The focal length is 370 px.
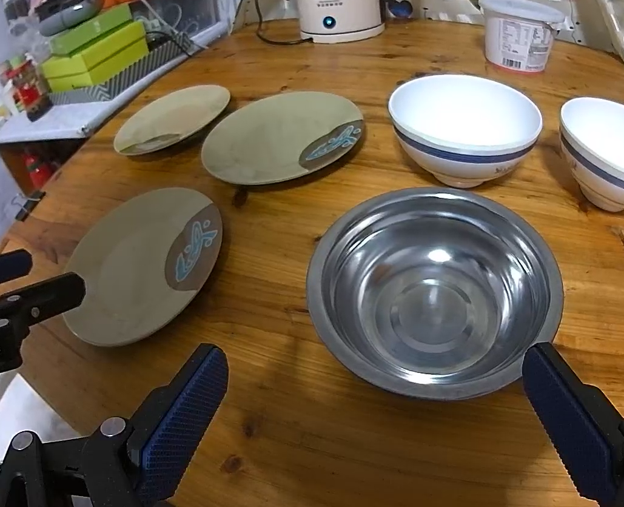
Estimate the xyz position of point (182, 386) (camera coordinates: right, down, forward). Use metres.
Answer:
(-0.034, 0.034, 0.088)

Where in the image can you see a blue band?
(463, 157)

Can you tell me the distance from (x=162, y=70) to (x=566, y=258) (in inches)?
28.60

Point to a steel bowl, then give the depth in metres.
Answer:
(435, 290), 0.206 metres

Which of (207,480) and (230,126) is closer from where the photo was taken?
(207,480)

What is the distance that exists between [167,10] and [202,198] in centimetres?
64.3

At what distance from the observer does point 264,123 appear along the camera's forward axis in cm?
35.2

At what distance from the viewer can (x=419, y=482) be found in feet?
0.48

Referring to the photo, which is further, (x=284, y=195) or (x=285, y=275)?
(x=284, y=195)

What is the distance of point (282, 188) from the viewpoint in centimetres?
29.9

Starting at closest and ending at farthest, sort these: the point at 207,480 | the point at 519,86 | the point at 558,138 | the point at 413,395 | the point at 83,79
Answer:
the point at 413,395 < the point at 207,480 < the point at 558,138 < the point at 519,86 < the point at 83,79

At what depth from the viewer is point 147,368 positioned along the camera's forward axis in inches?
8.43

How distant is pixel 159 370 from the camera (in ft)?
0.70

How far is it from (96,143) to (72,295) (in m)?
0.36

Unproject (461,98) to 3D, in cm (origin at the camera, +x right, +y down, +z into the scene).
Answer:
(11.6, -12.4, 26.1)

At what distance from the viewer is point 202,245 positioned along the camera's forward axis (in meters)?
0.26

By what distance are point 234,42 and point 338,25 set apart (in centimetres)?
22.5

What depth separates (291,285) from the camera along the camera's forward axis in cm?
23.5

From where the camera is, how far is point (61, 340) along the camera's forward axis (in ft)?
0.79
